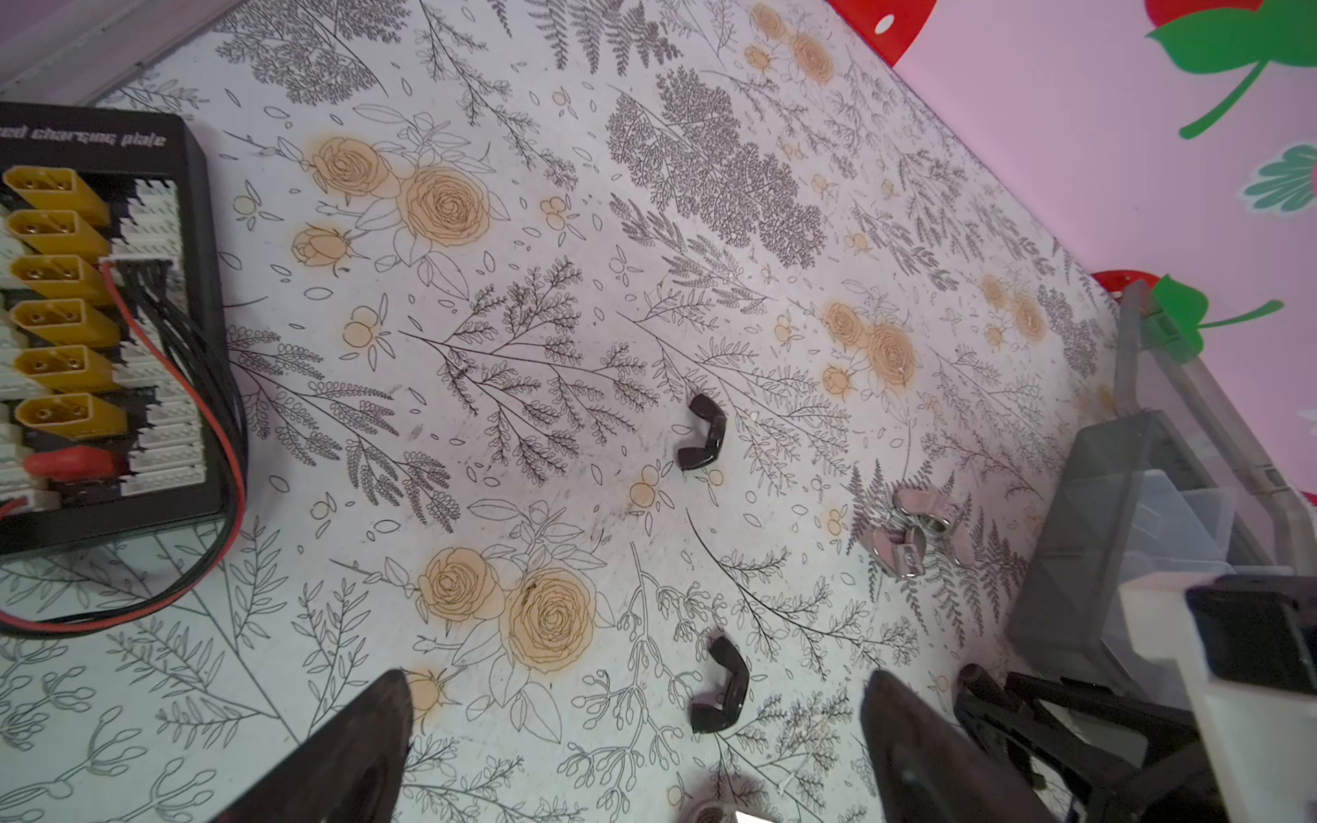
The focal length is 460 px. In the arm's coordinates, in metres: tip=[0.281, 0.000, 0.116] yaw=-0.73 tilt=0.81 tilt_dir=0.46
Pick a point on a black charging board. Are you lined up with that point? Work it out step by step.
Black charging board: at (121, 147)
Going straight down, the gripper lands at: (539, 635)
Gap right in the picture ~ -0.157 m
Gap up in the picture ~ 0.159 m
Picture right, in the arm's axes = (cos(yaw), sin(yaw)) = (cos(-0.73), sin(-0.73)) = (0.745, -0.667)
Picture up, in the arm's axes = (-sin(yaw), cos(yaw)) = (0.667, 0.745)
Move = gap right * picture right + gap up * picture up = -0.157 * (0.745, -0.667) + 0.159 * (0.667, 0.745) = (-0.011, 0.223) m
Goal = tip + move = (0.281, 0.000) + (-0.011, 0.223) = (0.270, 0.223) m
Length of the move = sqrt((-0.011)**2 + 0.223**2) = 0.223 m
Lined up (within 0.02 m)? 0.223 >= 0.02, so no
